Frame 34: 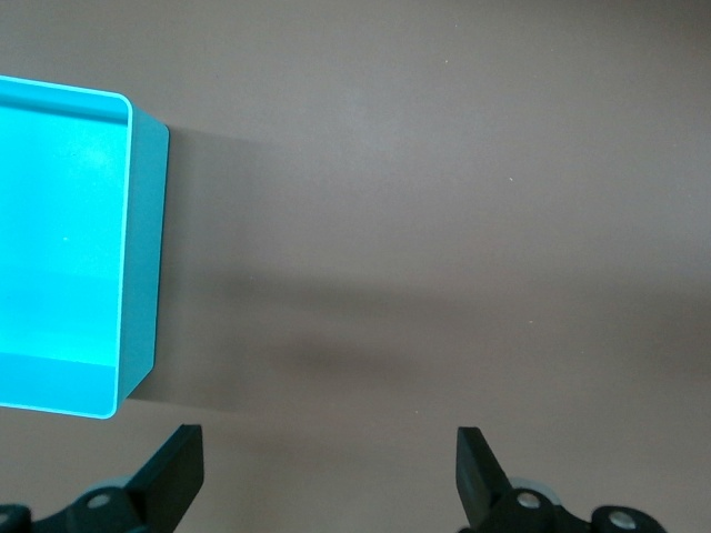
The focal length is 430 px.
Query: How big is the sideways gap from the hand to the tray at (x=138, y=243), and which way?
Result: 0.220 m to the left
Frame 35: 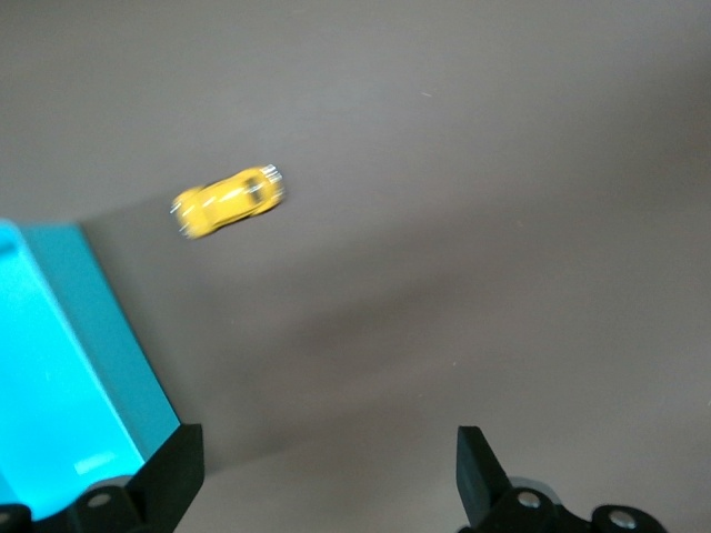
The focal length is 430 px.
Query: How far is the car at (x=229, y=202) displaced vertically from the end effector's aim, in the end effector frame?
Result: 0.109 m up
